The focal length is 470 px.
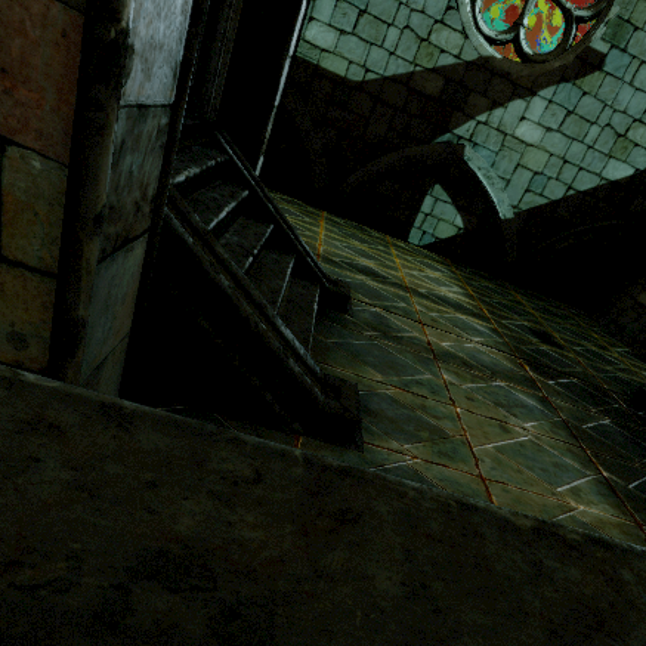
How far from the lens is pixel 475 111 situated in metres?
9.33

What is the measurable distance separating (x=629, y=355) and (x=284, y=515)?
936 cm

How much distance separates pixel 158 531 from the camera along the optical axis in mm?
1036

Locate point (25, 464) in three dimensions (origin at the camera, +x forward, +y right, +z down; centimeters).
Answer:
(108, -66, 33)

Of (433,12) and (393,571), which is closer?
(393,571)

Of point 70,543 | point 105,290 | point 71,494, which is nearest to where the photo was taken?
point 70,543

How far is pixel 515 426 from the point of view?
426 centimetres

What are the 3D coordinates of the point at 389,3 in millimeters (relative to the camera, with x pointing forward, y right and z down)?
(8727, 1211, -5547)

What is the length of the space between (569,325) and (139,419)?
9227 millimetres

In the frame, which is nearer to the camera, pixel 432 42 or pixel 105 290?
pixel 105 290

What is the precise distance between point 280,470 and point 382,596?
44cm

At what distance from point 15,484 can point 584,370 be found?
7201mm

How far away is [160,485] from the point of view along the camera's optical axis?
115 cm

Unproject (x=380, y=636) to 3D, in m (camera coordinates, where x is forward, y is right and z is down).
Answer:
(0.97, 0.13, 0.69)

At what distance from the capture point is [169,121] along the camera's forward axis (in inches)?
84.7

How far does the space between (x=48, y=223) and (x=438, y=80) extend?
9.11m

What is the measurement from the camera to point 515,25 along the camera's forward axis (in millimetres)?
8866

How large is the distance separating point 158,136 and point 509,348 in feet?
17.9

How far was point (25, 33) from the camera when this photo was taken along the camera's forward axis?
147 cm

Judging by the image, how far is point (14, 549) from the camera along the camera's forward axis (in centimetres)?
91

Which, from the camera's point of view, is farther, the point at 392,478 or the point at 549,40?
the point at 549,40

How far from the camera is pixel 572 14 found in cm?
870

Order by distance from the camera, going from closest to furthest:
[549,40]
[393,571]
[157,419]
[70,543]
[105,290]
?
[70,543]
[393,571]
[157,419]
[105,290]
[549,40]
